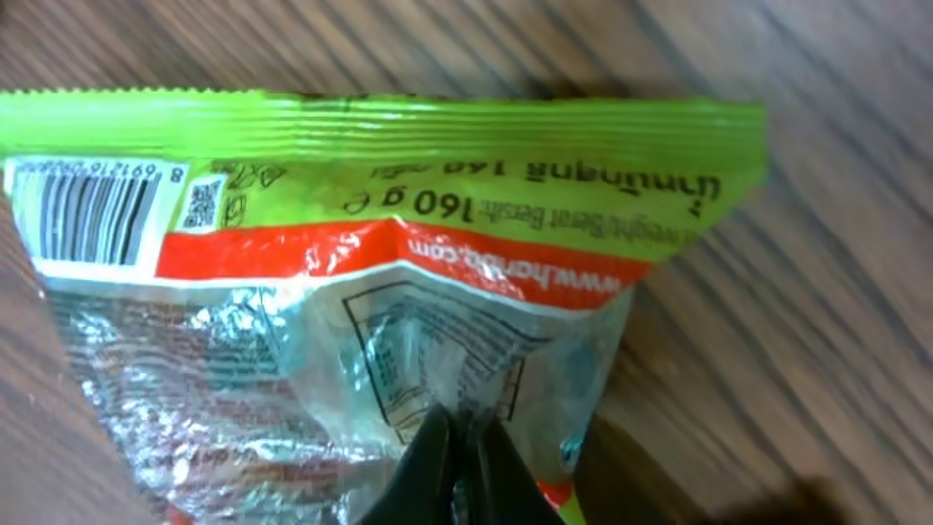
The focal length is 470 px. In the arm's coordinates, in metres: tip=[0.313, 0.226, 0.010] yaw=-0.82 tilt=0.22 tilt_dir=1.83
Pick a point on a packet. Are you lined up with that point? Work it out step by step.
Packet: at (328, 263)
Going straight down, the gripper lands at: (476, 383)
Gap right in the picture ≈ -0.023 m
Gap up in the picture ≈ 0.037 m
Picture right, in the arm's axes = (cos(yaw), sin(yaw)) = (cos(-0.82), sin(-0.82)) = (0.682, -0.731)
Picture up, in the arm's axes = (-sin(yaw), cos(yaw)) = (0.731, 0.682)
Move = gap right × picture right + gap up × picture up = -0.023 × (0.682, -0.731) + 0.037 × (0.731, 0.682) = (0.011, 0.042) m
New position = tip + move = (0.313, 0.226) + (0.011, 0.042) = (0.324, 0.268) m
Length of the move = √(0.011² + 0.042²) = 0.043 m
Lined up (within 0.02 m)? 0.043 ≥ 0.02, so no
